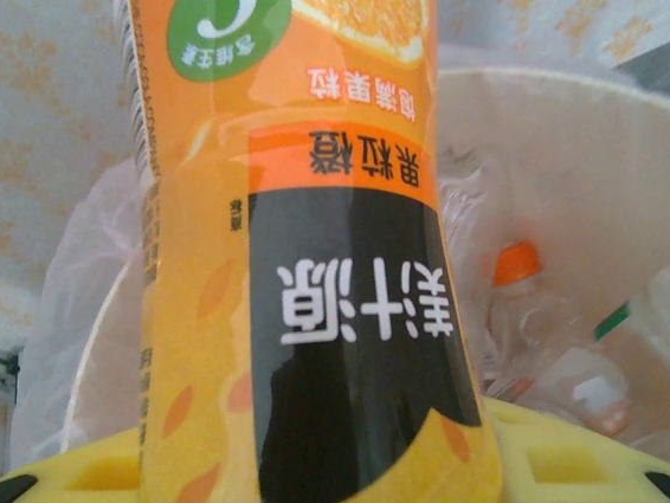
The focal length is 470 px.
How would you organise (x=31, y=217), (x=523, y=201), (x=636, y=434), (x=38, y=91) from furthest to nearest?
(x=31, y=217)
(x=38, y=91)
(x=523, y=201)
(x=636, y=434)

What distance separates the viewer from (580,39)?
1.692ft

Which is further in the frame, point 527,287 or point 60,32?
point 60,32

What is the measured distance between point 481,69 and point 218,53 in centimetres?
16.4

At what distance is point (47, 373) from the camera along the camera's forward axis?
0.17 m

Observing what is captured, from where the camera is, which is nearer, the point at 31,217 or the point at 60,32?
the point at 60,32

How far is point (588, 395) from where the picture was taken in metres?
0.19

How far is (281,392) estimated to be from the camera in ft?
0.17

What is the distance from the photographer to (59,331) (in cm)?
17.9

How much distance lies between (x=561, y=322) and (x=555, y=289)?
0.02m

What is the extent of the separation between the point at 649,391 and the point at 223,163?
0.19m

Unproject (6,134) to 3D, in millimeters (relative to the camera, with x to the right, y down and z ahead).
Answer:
(-268, -96, 373)

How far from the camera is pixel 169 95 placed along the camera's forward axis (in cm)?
6.5

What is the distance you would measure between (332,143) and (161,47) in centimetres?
3.1

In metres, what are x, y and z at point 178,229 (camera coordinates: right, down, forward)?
(-0.021, -0.003, 0.061)

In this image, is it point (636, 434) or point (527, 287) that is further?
point (527, 287)

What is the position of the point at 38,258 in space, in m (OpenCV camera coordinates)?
(-0.313, 0.007, 0.484)

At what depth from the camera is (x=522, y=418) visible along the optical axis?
0.08m

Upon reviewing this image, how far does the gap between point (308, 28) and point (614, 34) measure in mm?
609

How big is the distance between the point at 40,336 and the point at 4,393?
1.667 feet

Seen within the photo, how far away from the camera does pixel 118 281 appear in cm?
18.4

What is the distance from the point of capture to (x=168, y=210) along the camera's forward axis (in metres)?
0.06

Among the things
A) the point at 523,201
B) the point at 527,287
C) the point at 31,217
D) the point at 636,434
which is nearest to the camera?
the point at 636,434
